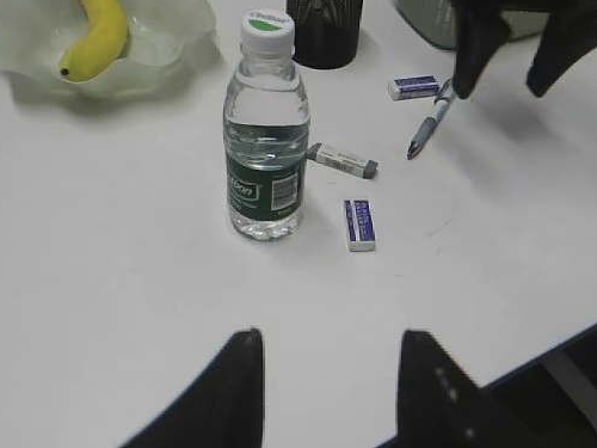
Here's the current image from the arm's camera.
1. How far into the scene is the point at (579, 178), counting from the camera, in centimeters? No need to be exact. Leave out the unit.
51
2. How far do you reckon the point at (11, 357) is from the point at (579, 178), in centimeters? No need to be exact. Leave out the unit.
46
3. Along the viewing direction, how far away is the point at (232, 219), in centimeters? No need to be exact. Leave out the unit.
45
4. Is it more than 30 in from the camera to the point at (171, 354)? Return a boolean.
False
